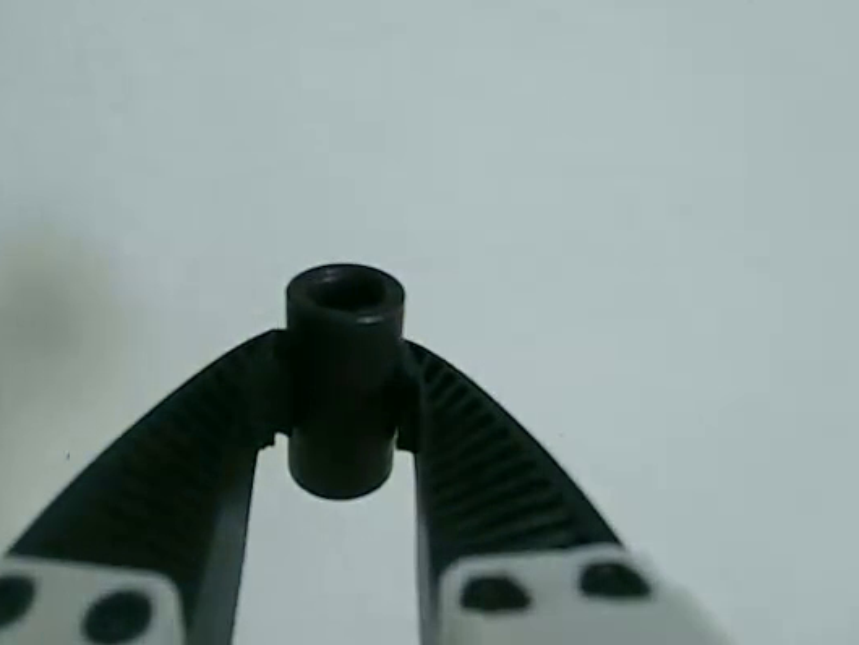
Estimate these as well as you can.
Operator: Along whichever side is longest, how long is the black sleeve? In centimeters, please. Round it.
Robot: 4
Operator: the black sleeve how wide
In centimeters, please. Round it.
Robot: 2
